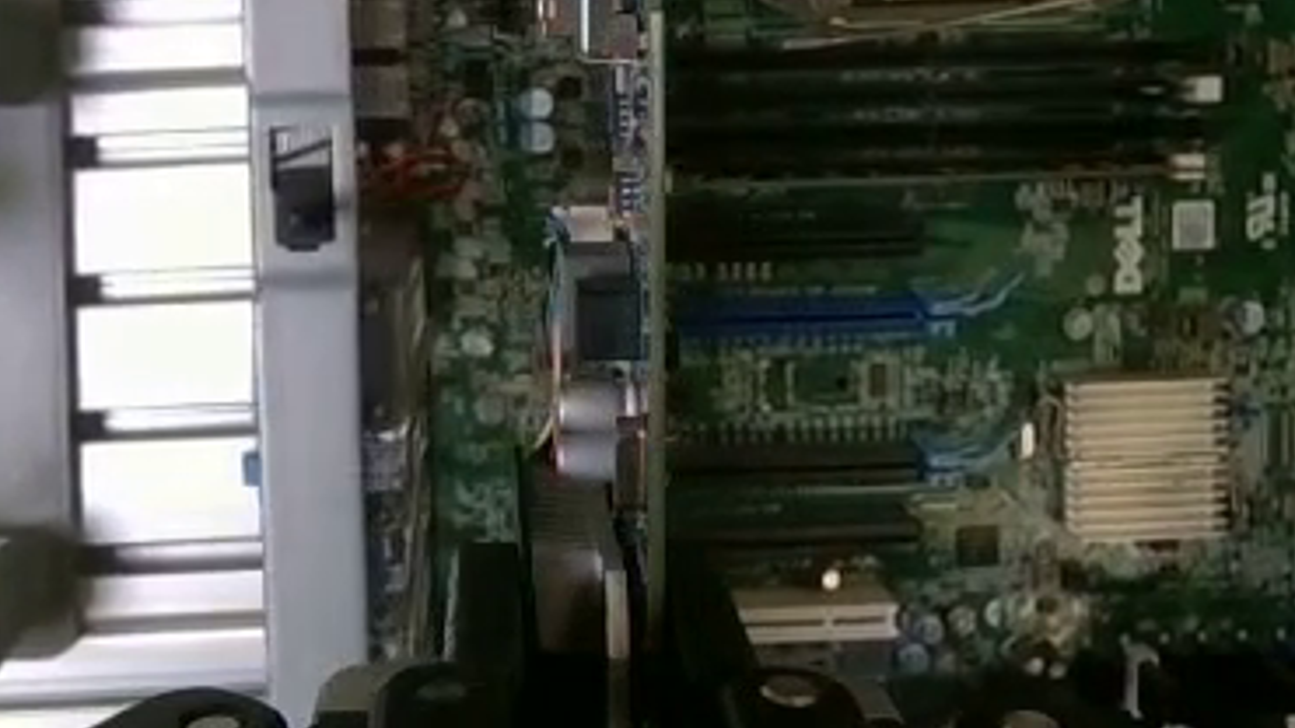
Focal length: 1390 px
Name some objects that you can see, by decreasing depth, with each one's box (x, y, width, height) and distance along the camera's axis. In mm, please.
1. blue plastic part: [924, 434, 94, 49]; 379 mm
2. blue plastic part: [672, 280, 346, 66]; 374 mm
3. silver heatsink: [1060, 374, 172, 172]; 373 mm

